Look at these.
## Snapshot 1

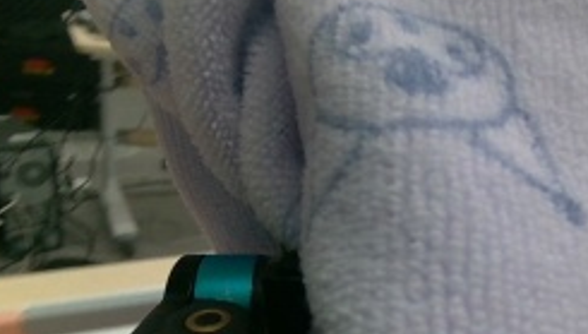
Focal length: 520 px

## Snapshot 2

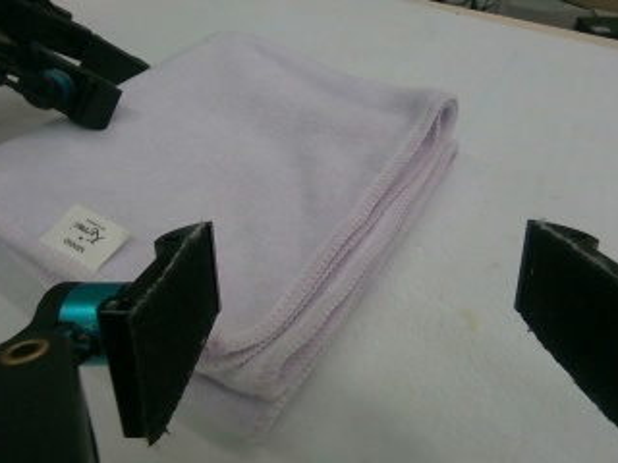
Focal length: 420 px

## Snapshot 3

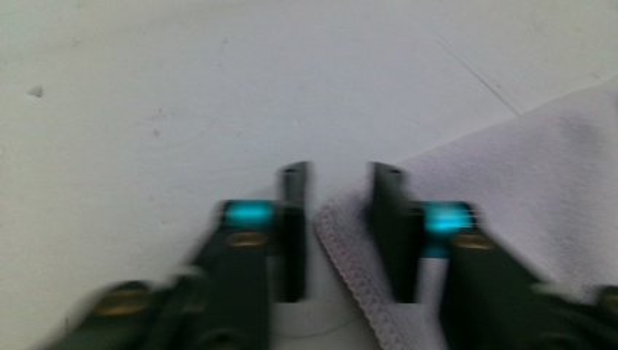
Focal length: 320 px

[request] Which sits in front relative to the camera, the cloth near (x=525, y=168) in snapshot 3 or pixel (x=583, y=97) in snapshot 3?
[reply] the cloth near (x=525, y=168) in snapshot 3
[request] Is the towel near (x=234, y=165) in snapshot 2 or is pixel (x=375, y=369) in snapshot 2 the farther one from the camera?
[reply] the towel near (x=234, y=165) in snapshot 2
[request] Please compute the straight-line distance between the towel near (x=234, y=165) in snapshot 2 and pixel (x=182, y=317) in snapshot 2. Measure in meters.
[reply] ~0.130 metres
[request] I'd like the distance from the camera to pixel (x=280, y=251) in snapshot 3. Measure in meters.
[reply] ~0.076 metres
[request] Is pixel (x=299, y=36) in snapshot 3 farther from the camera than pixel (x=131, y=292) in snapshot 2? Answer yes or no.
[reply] yes
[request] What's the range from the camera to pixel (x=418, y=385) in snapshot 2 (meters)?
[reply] ~0.153 metres
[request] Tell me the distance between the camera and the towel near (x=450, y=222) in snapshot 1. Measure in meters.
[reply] ~0.052 metres
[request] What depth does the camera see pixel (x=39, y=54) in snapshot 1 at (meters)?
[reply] ~2.401 metres
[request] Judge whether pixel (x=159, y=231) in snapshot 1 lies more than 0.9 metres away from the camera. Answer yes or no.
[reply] yes
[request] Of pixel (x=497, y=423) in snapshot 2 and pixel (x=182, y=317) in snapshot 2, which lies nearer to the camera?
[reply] pixel (x=182, y=317) in snapshot 2
